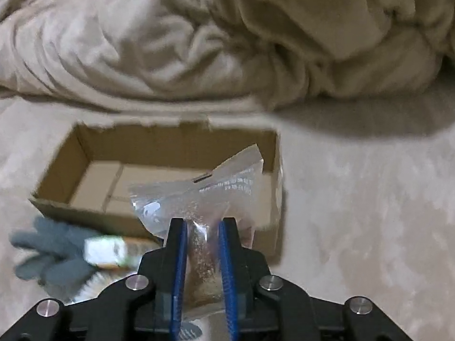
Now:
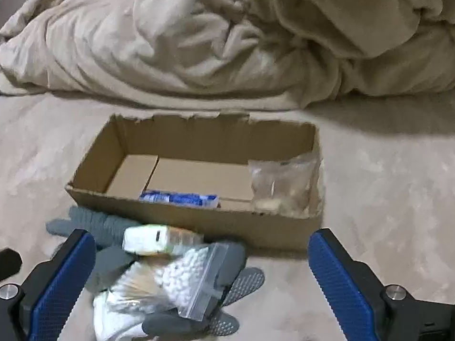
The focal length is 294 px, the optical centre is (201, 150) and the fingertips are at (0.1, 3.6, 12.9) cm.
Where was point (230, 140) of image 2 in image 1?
[191, 146]
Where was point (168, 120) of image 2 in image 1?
[130, 128]
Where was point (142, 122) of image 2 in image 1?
[104, 130]
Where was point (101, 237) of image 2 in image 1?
[64, 248]
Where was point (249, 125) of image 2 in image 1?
[209, 132]
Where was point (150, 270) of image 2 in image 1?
[111, 280]
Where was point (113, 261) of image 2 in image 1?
[76, 272]
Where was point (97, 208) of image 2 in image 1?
[60, 218]
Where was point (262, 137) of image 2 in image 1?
[222, 144]
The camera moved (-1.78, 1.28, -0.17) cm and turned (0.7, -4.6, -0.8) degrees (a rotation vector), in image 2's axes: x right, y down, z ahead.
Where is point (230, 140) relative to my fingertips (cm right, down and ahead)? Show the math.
Match in image 1: (191, 146)
Lens distortion: small
With the camera's turn undone = (191, 146) rotated by (-0.7, 4.6, 0.8) degrees = (215, 150)
Parallax in x = 215 - 230 = -15 px
Pixels from centre = 215 - 201 = 14 px
Depth = (focal length * move right - pixels from centre * move ahead) / parallax = (294 * (-1.78) - 14 * (-0.17)) / (-15) = (-523.32 - (-2.38)) / (-15) = -520.94 / (-15) = 34.7 cm
Right of the camera = (x - centre x) * depth / focal length = (230 - 201) * 34.7 / 294 = 3.4 cm
Down from the camera = (y - centre y) * depth / focal length = (140 - 150) * 34.7 / 294 = -1.2 cm
From the fingertips = (right, down, depth) - fingertips = (3.4, -1.2, 34.7) - (0.1, 3.6, 12.9) = (3.3, -4.8, 21.8) cm
Between the fingers? no
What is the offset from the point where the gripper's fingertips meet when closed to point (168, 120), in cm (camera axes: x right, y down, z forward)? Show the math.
Match in image 1: (130, 128)
Lens distortion: too large to triangulate
Depth ~ 35.1 cm
Right of the camera = (x - centre x) * depth / focal length = (168 - 201) * 35.1 / 294 = -3.9 cm
Down from the camera = (y - centre y) * depth / focal length = (120 - 150) * 35.1 / 294 = -3.6 cm
From the fingertips = (right, down, depth) - fingertips = (-3.9, -3.6, 35.1) - (0.1, 3.6, 12.9) = (-4.0, -7.2, 22.2) cm
Between the fingers? no
